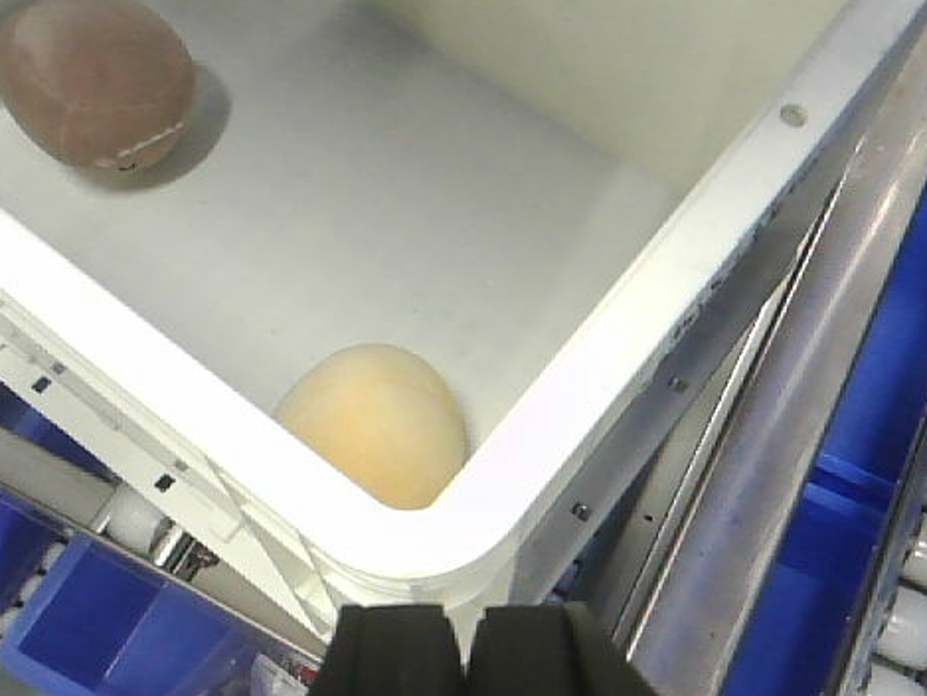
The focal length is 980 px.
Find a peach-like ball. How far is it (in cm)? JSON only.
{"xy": [372, 422], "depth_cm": 35.1}
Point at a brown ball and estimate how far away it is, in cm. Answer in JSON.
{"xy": [95, 84], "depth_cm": 41.3}
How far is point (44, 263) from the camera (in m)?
0.214
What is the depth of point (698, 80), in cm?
40.0
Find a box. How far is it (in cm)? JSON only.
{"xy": [481, 511], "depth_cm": 18.5}
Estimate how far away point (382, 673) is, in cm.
9.8
